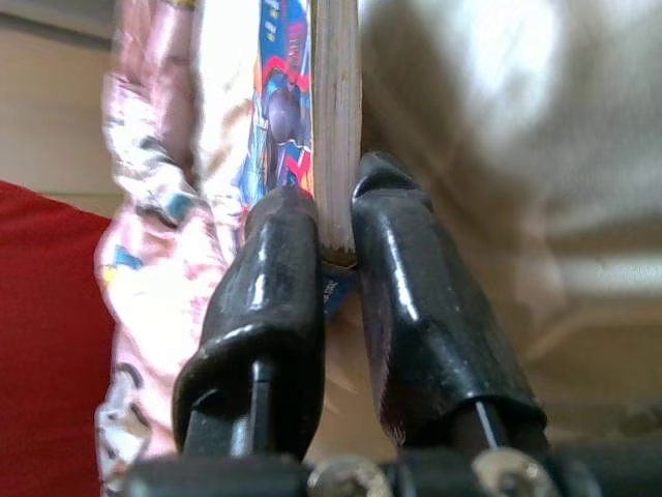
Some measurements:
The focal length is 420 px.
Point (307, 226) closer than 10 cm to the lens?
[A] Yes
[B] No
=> A
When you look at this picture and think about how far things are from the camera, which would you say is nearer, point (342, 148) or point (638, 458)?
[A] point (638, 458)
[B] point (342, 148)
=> A
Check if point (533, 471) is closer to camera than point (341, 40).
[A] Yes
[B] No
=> A
